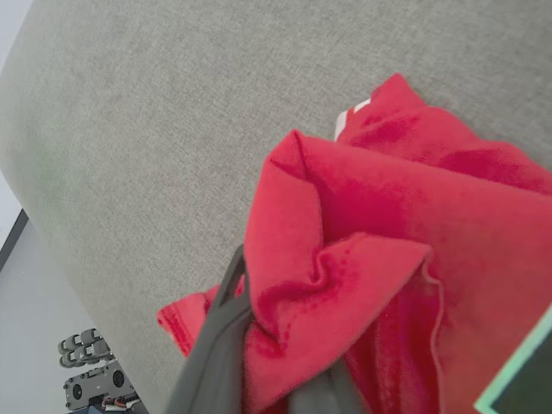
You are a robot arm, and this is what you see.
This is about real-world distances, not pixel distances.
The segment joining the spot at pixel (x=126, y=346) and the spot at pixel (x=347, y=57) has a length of twenty-three centimetres.
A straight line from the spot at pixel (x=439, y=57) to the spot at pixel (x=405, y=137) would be four centimetres long.
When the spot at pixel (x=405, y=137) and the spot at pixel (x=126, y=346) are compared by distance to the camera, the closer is the spot at pixel (x=405, y=137).
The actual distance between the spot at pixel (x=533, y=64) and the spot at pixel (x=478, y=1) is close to four centimetres.
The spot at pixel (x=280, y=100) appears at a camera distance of eighteen centimetres.
